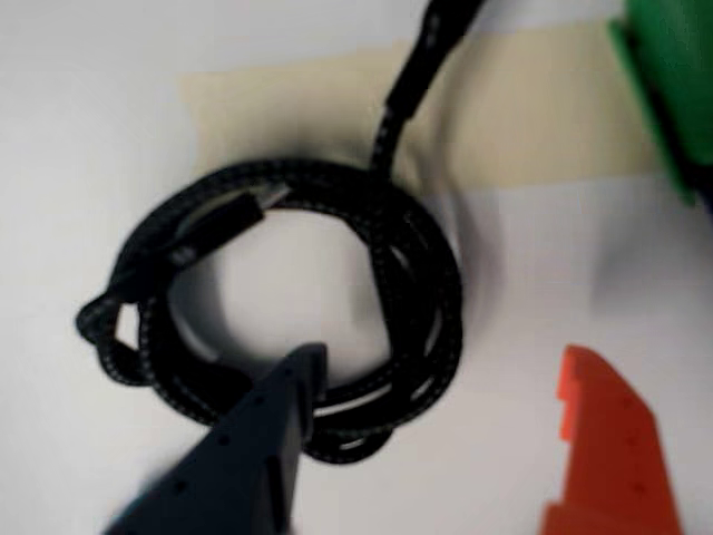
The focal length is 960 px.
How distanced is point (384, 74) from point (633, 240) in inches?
2.63

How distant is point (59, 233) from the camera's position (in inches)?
9.00

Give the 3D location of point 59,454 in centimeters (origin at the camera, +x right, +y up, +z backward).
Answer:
(-7.7, -5.2, -25.1)

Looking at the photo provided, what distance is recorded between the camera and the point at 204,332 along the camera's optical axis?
23.3 centimetres

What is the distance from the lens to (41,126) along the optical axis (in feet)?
0.72

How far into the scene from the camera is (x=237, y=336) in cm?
23.3

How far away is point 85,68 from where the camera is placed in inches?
8.43

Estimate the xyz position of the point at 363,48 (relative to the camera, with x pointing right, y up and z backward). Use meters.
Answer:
(0.001, 0.044, -0.205)

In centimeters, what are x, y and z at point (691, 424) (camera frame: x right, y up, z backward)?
(7.9, -4.1, -23.1)

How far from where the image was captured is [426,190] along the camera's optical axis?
0.707 feet

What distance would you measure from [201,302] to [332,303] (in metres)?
0.03

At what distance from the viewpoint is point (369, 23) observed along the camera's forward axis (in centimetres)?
20.3

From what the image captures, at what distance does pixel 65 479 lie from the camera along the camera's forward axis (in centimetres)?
25.3

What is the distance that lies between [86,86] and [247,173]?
44 mm

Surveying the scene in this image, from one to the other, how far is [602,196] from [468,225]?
1.18 inches

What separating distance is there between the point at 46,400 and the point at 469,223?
4.60 inches

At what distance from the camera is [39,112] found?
218mm
